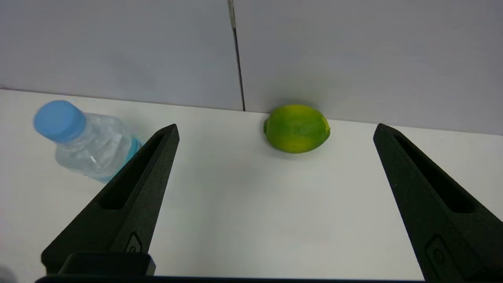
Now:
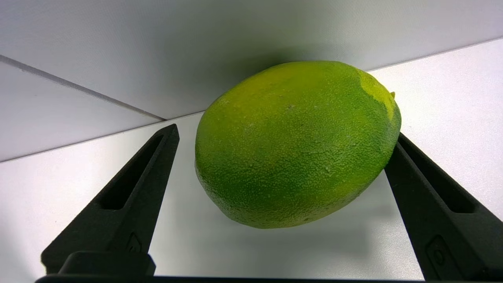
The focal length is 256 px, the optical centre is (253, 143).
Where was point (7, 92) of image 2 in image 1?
[221, 81]
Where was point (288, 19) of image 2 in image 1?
[308, 92]
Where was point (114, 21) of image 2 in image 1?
[271, 78]
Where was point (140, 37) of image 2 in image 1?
[271, 83]
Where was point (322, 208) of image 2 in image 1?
[303, 139]
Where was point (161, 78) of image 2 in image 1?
[263, 95]
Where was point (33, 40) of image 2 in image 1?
[250, 74]
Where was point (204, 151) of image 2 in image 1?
[277, 116]
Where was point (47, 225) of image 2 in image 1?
hidden
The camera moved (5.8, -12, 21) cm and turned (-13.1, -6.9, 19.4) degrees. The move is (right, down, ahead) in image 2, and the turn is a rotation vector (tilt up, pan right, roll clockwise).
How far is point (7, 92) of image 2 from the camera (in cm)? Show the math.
Match in image 1: (221, 81)
Lens distortion: small
With the camera's turn undone = (221, 81) rotated by (13.1, 6.9, -19.4) degrees = (220, 27)
Disparity in x = 220 − 7 = 213 px
Pixels from centre = 220 − 253 = -33 px
Depth = (focal length × move right − pixels from centre × move ahead) ÷ disparity = (256 × 5.8 − (-33) × 21) ÷ 213 = (1484.8 − (-693)) ÷ 213 = 2177.8 ÷ 213 = 10.2 cm
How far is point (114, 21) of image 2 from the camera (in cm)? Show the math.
Match in image 1: (271, 78)
Lens distortion: small
With the camera's turn undone = (271, 78) rotated by (13.1, 6.9, -19.4) degrees = (269, 2)
Disparity in x = 269 − 114 = 155 px
Pixels from centre = 269 − 253 = 16 px
Depth = (focal length × move right − pixels from centre × move ahead) ÷ disparity = (256 × 5.8 − 16 × 21) ÷ 155 = (1484.8 − 336) ÷ 155 = 1148.8 ÷ 155 = 7.4 cm
